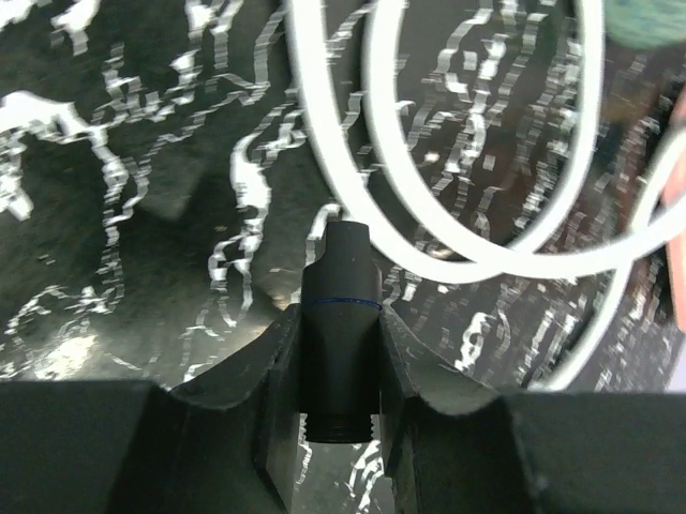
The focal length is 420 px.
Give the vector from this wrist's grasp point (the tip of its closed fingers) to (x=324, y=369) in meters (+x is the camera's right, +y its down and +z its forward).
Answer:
(-0.004, 0.012, -0.029)

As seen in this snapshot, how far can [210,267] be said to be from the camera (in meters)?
0.19

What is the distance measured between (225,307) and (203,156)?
7.0 cm

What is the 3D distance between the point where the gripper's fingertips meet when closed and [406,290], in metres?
0.13

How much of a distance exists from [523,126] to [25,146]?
0.30m

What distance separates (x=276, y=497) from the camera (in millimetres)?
86

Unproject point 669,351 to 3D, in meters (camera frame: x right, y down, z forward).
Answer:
(0.514, 0.144, 0.653)

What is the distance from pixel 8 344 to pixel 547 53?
0.37 meters

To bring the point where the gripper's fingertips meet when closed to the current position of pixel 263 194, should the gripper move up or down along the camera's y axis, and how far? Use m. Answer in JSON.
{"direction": "up", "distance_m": 0.051}

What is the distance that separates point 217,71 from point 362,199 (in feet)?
0.30

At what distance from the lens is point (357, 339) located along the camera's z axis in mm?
121

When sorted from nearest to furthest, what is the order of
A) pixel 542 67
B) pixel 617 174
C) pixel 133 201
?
pixel 133 201 → pixel 542 67 → pixel 617 174

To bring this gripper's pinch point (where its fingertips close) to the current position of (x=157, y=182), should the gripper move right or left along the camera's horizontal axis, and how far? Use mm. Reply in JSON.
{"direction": "left", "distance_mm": 75}

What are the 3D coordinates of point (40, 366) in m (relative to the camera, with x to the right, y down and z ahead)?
(-0.116, 0.040, 0.157)

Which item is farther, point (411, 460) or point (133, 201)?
point (133, 201)

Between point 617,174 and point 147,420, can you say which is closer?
point 147,420

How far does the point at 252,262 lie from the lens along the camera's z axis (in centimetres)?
20.2

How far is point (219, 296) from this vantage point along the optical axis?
0.639 ft

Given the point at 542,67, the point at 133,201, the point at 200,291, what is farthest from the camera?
the point at 542,67

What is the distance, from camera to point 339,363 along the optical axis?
0.12m

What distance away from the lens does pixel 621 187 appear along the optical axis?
0.43 m

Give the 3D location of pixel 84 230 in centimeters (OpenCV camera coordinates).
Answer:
(-9.9, -1.2, 15.7)

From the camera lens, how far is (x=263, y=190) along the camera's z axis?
0.20m

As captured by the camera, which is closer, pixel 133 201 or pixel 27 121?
pixel 27 121

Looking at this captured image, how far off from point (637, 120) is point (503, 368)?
0.30 m

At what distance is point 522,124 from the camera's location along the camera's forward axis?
31.1 centimetres

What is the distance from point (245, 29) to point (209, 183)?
68 millimetres
